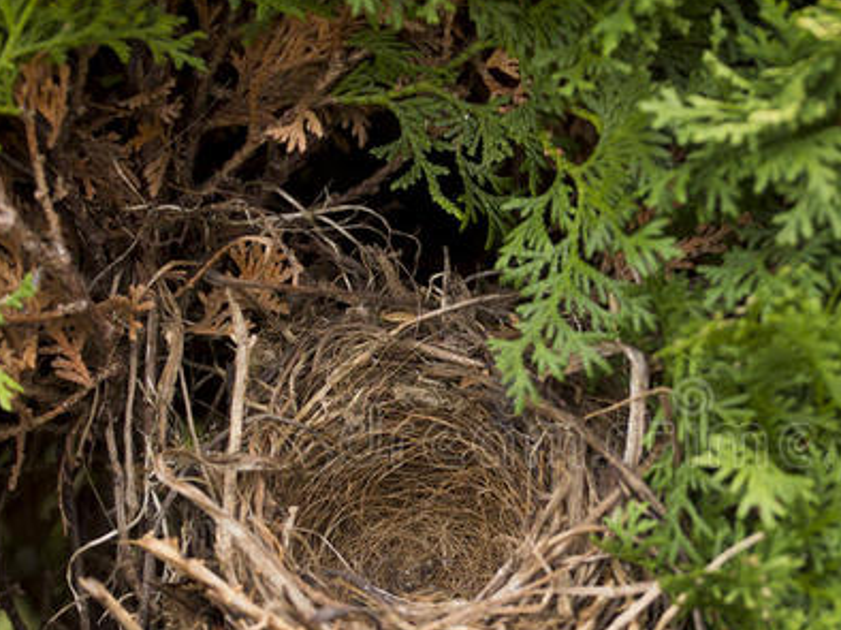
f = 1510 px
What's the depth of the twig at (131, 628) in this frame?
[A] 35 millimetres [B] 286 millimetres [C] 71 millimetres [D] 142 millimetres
[B] 286 millimetres
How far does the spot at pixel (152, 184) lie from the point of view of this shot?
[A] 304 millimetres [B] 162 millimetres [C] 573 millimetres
[A] 304 millimetres
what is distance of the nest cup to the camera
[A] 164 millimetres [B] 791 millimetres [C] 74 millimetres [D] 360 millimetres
[D] 360 millimetres
